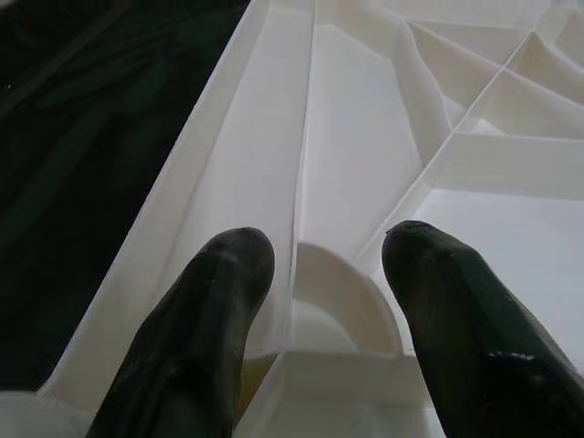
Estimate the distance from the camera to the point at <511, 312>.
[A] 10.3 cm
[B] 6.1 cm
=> B
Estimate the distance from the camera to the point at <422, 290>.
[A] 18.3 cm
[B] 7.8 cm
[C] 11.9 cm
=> B
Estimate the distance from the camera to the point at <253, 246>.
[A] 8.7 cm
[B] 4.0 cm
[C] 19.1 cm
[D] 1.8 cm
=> A
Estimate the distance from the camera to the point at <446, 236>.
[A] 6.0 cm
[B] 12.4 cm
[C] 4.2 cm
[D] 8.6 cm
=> D
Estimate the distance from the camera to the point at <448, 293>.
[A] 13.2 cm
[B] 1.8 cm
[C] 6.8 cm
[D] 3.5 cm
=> C
